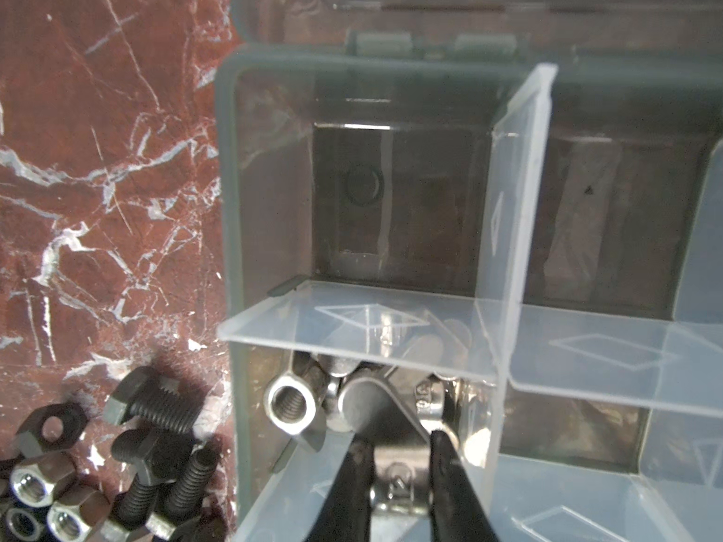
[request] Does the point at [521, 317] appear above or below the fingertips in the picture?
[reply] Above
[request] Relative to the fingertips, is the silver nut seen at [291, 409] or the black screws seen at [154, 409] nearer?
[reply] The silver nut
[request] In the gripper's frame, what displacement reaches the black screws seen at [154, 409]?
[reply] Left by 0.112 m, then down by 0.032 m, then forward by 0.037 m
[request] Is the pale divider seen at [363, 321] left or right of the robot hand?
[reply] Left
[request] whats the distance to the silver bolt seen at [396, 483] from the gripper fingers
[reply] Approximately 0.016 m
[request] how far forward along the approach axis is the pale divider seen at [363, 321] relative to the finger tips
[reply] Approximately 0.015 m
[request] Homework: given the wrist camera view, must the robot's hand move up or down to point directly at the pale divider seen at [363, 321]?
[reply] Up
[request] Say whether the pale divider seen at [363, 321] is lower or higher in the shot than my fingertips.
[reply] Higher
